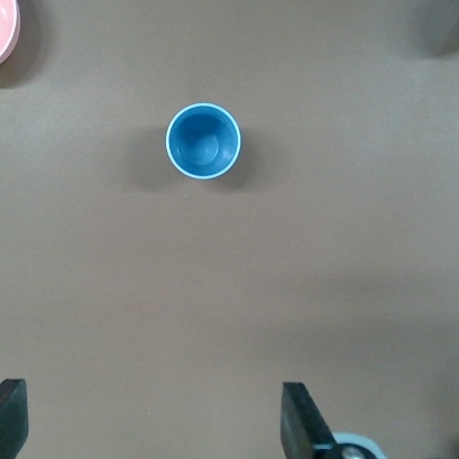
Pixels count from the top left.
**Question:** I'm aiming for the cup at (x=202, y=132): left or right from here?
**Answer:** Right.

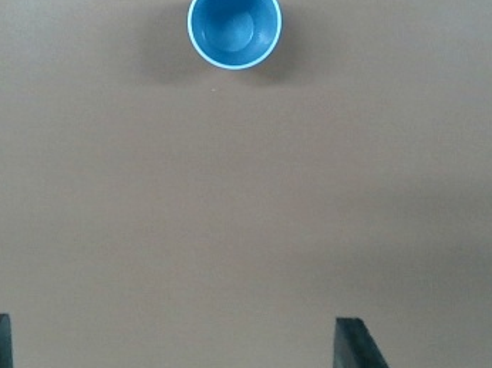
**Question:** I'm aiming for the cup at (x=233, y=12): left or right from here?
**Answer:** Right.

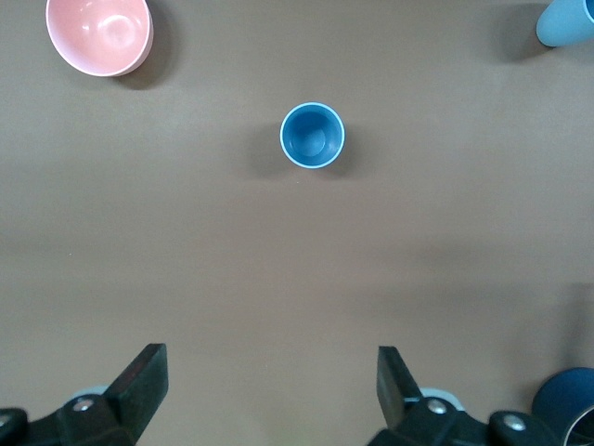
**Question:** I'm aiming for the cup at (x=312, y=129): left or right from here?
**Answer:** Right.

